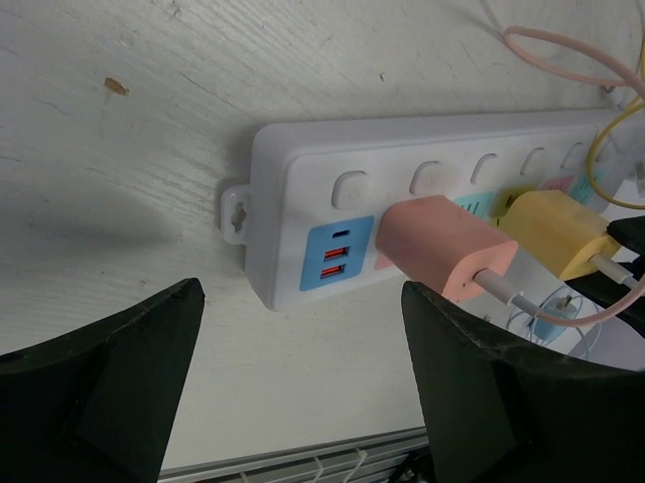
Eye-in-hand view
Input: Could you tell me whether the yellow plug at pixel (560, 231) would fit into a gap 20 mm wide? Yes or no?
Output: no
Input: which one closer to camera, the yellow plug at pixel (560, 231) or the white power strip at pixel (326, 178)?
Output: the white power strip
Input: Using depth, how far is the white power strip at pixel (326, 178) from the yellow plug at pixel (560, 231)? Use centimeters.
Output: 12.7 cm
